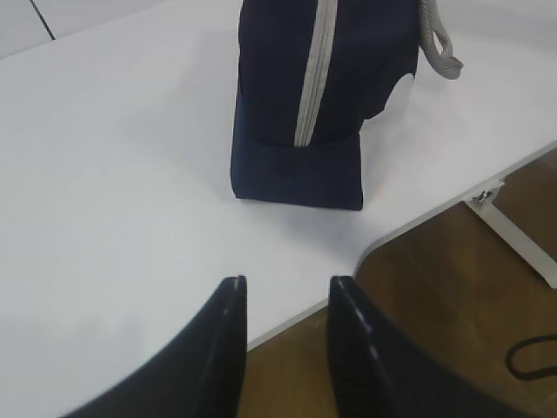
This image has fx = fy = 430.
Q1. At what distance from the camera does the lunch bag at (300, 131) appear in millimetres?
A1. About 342 millimeters from the camera.

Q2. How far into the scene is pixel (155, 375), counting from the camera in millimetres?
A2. About 72 millimeters.

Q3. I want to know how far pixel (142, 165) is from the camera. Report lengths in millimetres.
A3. Estimated at 485 millimeters.

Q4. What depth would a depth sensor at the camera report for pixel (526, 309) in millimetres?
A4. Close to 1064 millimeters.

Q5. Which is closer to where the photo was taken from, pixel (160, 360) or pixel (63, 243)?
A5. It looks like pixel (160, 360) is nearer.

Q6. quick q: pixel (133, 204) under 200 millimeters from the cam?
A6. nope

